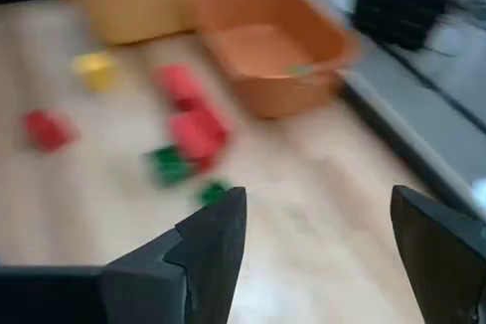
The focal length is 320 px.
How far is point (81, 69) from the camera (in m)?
0.361
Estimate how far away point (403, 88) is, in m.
1.862
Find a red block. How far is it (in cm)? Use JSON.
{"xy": [48, 129], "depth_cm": 31.7}
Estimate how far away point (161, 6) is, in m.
0.413
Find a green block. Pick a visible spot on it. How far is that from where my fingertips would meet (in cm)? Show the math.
Where the fingertips would meet: at (318, 201), depth ≈ 10.9 cm
Green block: at (172, 168), depth ≈ 31.1 cm
Forward = object depth - fingertip depth = 31.1 - 10.9 = 20.2 cm
Right of the fingertips ≈ -12.2 cm
Down from the fingertips ≈ 0.3 cm
Distance = √(forward² + right² + down²) = √(20.2² + (-12.2)² + 0.3²) = 23.6 cm
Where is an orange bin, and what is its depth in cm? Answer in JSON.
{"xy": [279, 47], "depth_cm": 47.3}
